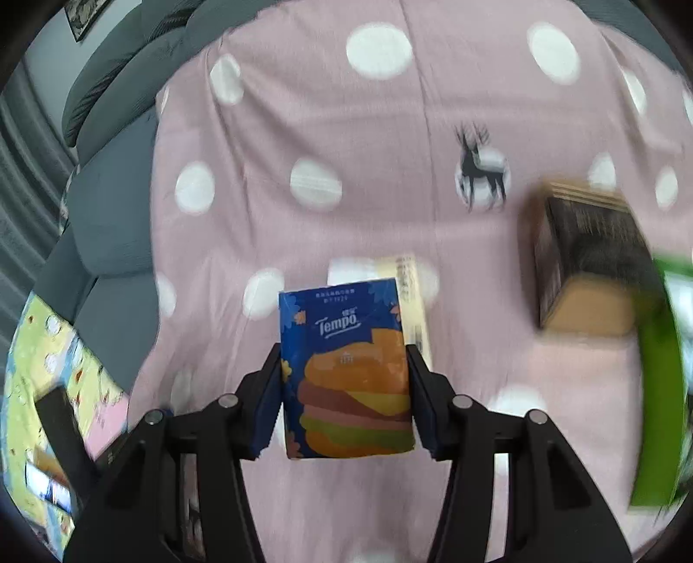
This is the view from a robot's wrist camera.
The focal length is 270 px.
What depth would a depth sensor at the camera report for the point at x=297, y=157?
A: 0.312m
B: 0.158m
A
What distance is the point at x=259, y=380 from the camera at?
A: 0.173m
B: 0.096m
B
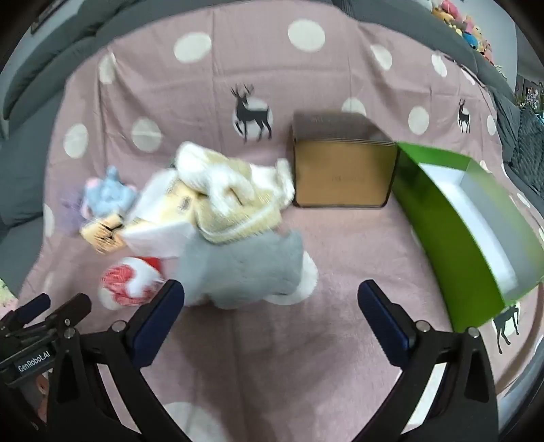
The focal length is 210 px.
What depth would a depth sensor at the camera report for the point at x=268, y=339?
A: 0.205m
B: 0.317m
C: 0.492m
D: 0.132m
A
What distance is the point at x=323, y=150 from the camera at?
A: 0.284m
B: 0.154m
A
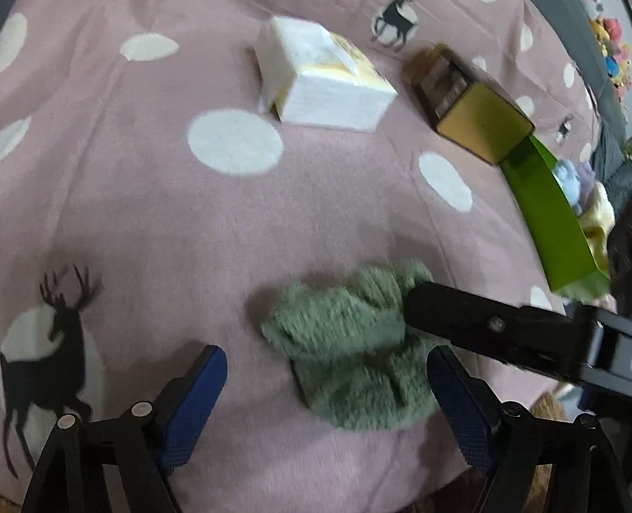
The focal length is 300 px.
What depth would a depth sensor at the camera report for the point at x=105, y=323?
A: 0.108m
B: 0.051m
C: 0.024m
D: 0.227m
A
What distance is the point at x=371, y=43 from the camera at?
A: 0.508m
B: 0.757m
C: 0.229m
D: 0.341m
D
